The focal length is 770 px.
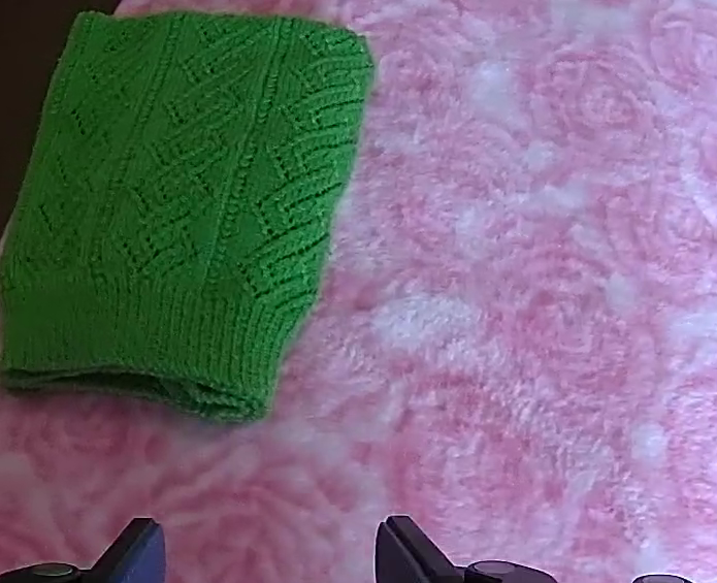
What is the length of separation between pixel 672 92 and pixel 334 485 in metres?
0.40

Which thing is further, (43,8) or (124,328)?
(43,8)

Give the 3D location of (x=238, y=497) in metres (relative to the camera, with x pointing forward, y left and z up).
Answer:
(0.408, 0.064, -0.112)

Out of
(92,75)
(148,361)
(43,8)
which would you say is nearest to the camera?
(148,361)

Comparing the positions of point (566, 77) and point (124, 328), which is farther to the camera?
point (566, 77)

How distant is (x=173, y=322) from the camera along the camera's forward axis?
411 millimetres

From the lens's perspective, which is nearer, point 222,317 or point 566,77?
point 222,317

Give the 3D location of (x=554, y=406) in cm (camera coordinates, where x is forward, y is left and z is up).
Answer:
(44.9, -11.8, -6.6)

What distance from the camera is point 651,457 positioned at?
1.393 ft

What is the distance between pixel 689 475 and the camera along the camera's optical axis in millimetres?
418

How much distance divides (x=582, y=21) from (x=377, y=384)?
367 mm

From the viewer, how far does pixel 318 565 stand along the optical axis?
39.1 centimetres

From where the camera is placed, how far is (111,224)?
433 millimetres

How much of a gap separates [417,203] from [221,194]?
13.8 cm

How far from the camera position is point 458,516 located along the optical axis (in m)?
0.41

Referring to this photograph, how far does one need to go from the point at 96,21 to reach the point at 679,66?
0.46m

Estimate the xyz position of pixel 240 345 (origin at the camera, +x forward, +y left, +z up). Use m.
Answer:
(0.412, 0.063, -0.029)

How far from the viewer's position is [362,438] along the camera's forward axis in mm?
431

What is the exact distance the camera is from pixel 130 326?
408 mm

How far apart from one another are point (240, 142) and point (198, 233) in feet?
0.23

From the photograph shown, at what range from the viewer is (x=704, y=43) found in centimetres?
59.3

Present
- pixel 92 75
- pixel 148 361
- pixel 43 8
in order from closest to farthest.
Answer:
pixel 148 361, pixel 92 75, pixel 43 8

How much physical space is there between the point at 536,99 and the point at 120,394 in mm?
367
